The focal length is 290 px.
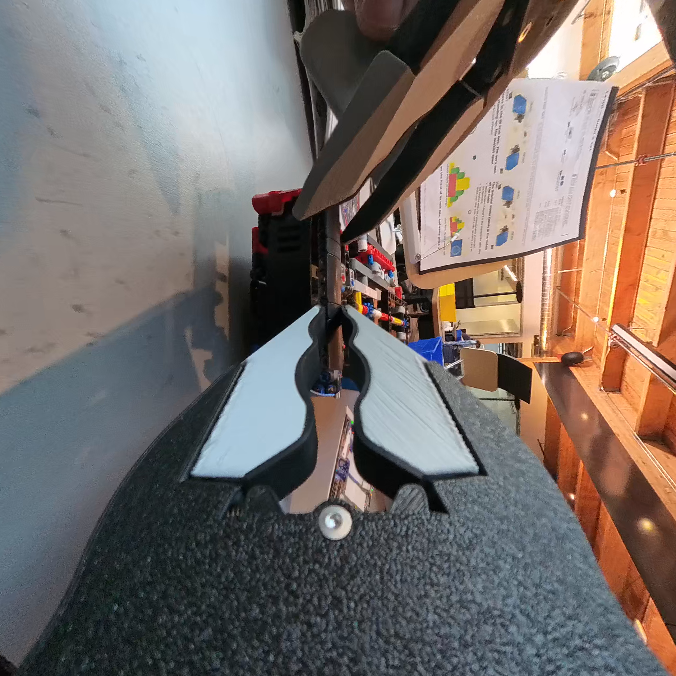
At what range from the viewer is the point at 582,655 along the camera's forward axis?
0.126 feet

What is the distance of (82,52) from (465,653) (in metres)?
0.21

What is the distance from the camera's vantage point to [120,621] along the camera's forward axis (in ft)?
0.13

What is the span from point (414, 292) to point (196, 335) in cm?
418.4

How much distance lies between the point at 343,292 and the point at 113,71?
0.503 feet

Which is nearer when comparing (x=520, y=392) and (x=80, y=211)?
(x=80, y=211)

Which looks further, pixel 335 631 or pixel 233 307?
pixel 233 307

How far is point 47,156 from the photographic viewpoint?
10.2 centimetres

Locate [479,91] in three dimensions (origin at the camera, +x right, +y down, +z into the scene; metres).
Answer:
(0.071, -0.124, 0.145)

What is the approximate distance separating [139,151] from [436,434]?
0.564 feet

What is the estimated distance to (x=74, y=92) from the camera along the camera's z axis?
110mm

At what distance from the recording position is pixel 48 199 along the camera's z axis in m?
0.10

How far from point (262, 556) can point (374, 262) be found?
0.793 ft

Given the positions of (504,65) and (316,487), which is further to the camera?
(316,487)

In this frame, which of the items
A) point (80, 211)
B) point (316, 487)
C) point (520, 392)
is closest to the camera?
point (80, 211)

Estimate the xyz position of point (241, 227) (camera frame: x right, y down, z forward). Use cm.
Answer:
(-6.6, -7.5, 19.6)

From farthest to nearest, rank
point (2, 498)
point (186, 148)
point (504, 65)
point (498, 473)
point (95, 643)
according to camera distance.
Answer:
1. point (186, 148)
2. point (504, 65)
3. point (2, 498)
4. point (498, 473)
5. point (95, 643)

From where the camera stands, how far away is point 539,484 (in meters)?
0.06

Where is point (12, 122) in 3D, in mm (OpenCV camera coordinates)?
(-107, -70, 94)

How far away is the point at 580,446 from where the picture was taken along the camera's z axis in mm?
4481

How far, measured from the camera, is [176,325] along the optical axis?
14.7cm

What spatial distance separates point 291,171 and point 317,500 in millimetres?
311

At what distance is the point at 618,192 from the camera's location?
4.64m
